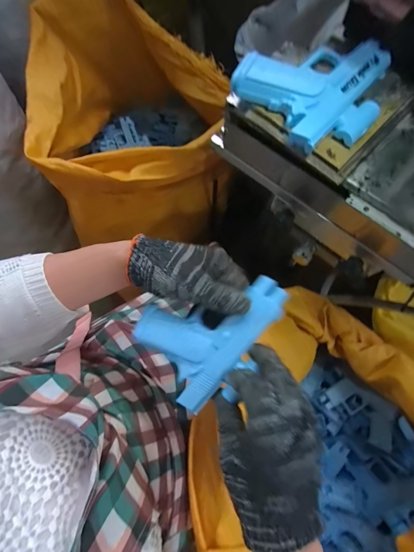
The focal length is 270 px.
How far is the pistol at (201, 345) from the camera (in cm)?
27.2
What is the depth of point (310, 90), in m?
0.24
